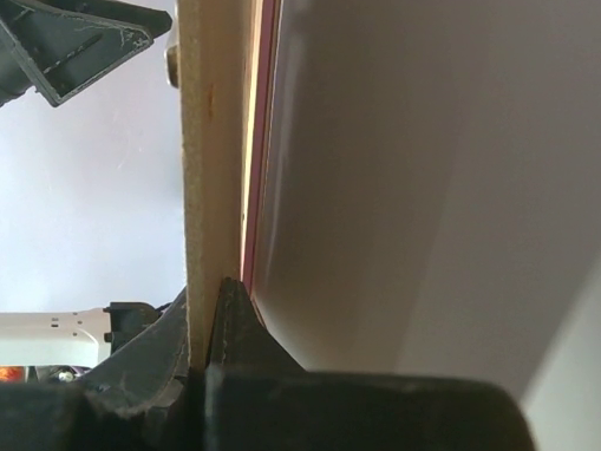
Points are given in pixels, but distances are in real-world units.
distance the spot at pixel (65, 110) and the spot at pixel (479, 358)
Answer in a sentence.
A string stretched from the spot at pixel (65, 110) to the spot at pixel (479, 358) would measure 0.730 meters.

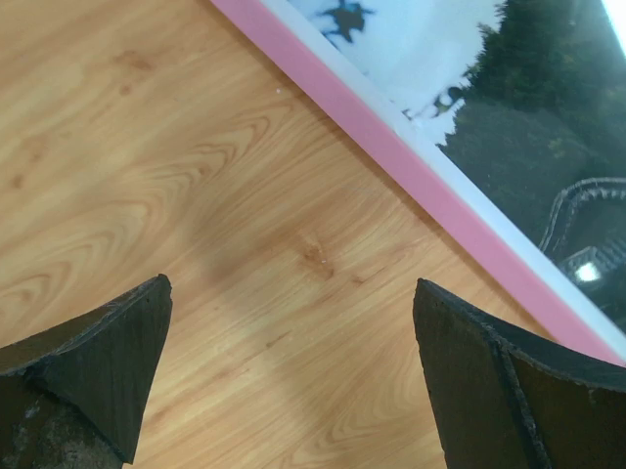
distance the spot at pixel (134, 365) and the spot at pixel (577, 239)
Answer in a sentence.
A string stretched from the spot at pixel (134, 365) to the spot at pixel (577, 239) would measure 0.295 meters.

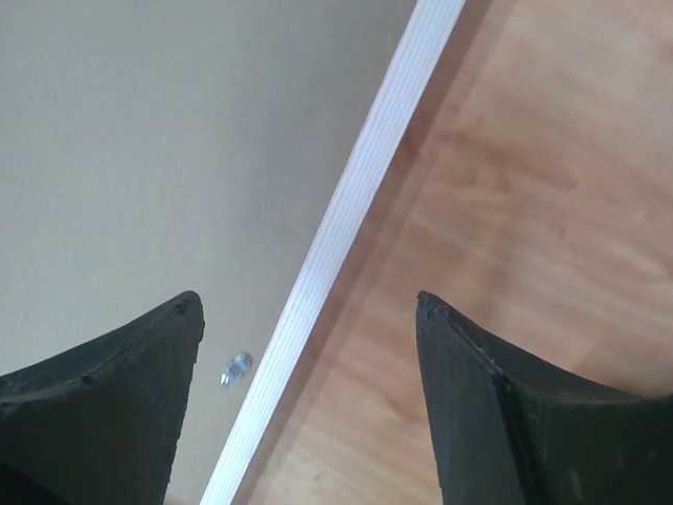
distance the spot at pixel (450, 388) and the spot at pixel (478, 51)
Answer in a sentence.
A string stretched from the spot at pixel (450, 388) to the spot at pixel (478, 51) would measure 0.132 meters.

